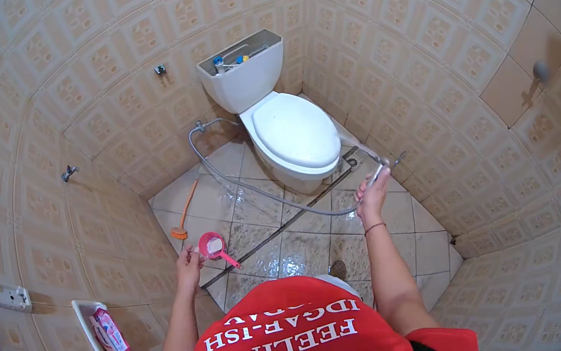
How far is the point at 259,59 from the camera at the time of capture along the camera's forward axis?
0.96 meters

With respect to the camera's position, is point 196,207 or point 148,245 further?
point 196,207

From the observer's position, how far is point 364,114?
1349 millimetres

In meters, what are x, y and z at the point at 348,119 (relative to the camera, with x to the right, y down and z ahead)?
(0.481, -0.390, 1.512)

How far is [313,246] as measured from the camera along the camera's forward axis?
4.376ft

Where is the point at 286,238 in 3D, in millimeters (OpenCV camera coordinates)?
(35, 386, 1357)

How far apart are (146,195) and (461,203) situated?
200.6 centimetres

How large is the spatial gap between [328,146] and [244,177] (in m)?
0.64

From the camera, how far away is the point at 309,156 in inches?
40.77

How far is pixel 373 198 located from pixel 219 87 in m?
0.79

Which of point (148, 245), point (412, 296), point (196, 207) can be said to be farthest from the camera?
point (196, 207)

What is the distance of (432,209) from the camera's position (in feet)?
4.25

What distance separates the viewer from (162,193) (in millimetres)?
1396

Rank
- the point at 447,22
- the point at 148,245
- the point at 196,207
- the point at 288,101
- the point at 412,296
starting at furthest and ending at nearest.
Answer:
the point at 196,207
the point at 288,101
the point at 148,245
the point at 447,22
the point at 412,296

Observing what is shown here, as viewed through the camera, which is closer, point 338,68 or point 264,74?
point 264,74

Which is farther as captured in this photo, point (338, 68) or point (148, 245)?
point (338, 68)

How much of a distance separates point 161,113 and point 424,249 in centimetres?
179.3

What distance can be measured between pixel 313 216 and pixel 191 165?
870 millimetres

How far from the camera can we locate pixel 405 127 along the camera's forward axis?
113.6cm

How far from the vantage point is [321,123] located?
1.08 m

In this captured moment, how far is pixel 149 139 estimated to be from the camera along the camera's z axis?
3.554 ft

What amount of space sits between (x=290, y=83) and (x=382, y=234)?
4.402 feet

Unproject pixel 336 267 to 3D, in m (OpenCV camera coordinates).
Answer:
(0.334, 0.554, 1.260)
